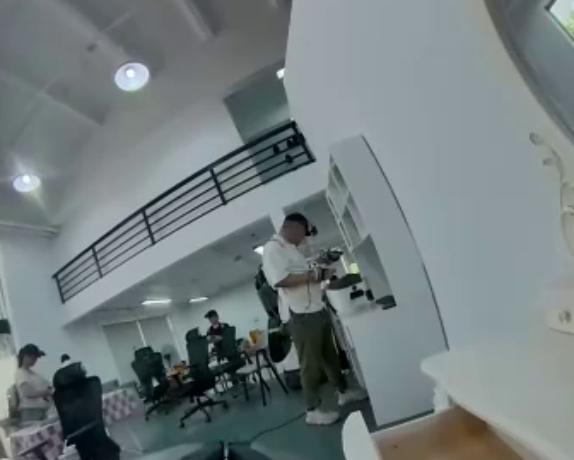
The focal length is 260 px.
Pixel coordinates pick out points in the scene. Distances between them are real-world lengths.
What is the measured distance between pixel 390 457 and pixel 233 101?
646.1 cm

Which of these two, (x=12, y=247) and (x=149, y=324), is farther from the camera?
(x=149, y=324)

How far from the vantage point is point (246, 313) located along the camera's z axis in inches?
303.09

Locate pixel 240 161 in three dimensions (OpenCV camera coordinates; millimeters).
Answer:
(-779, -1204, 4552)

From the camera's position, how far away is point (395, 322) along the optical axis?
1579 millimetres

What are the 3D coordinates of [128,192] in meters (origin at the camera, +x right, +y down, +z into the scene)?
(-3.172, -0.942, 4.816)

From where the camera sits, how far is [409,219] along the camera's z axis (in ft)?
5.50

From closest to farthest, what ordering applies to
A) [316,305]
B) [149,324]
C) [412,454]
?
[412,454]
[316,305]
[149,324]

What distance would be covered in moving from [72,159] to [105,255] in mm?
2844

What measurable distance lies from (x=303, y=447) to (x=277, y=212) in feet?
10.67

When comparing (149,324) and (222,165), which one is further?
(149,324)

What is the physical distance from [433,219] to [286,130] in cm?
370.6

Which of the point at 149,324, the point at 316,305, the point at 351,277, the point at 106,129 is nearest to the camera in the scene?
the point at 316,305

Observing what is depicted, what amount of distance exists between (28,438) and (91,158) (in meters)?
5.90

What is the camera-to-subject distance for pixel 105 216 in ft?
15.63

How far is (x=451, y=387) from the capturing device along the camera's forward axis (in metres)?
0.41

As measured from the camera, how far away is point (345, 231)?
2.52 metres

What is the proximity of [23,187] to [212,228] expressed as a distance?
3.97 metres

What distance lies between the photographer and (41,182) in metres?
4.78

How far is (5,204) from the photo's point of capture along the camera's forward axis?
393.7cm

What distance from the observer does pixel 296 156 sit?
14.909ft

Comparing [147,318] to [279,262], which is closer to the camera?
[279,262]

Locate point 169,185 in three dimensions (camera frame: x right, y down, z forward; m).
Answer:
(-2.170, -0.937, 4.706)
